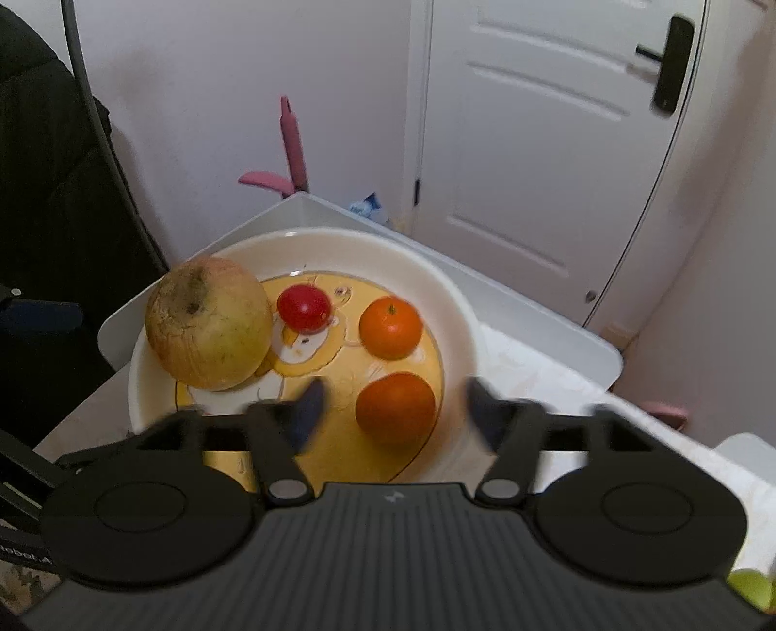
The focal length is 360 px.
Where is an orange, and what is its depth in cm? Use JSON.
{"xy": [389, 325], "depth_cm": 19.8}
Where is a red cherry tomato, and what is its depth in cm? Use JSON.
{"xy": [303, 305], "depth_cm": 21.0}
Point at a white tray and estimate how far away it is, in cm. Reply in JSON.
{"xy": [499, 307], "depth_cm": 22.3}
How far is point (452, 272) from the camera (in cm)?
23.1
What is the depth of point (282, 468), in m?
0.064
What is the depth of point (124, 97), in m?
0.412
